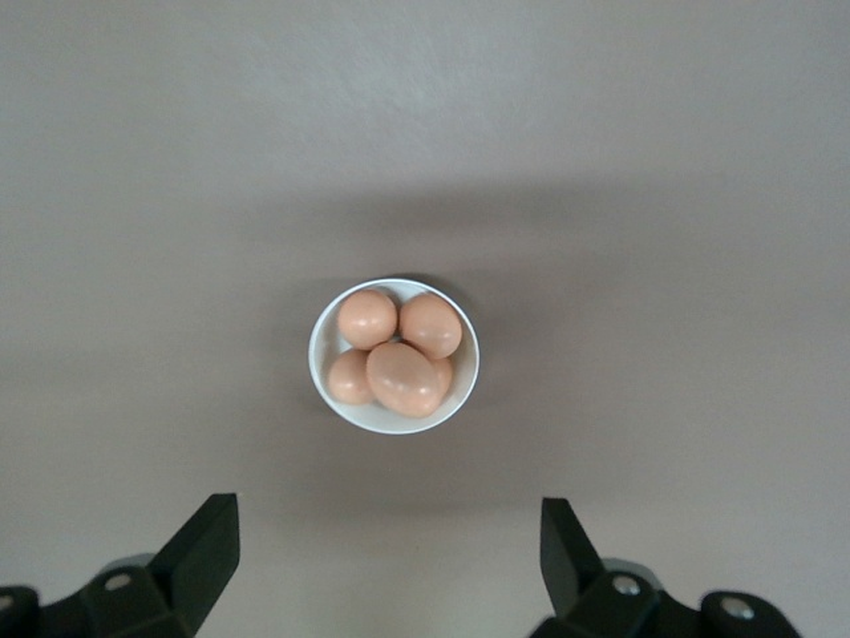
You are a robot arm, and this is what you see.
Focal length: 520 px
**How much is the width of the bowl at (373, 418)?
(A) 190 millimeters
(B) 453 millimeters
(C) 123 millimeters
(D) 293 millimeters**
(C)

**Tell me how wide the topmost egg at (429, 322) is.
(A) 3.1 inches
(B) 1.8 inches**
(B)

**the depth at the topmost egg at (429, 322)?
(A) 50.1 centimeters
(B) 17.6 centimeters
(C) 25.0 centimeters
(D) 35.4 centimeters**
(D)

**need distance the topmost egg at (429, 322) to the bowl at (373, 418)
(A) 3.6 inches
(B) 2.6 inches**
(A)

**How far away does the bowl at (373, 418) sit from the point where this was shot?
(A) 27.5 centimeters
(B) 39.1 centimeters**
(B)

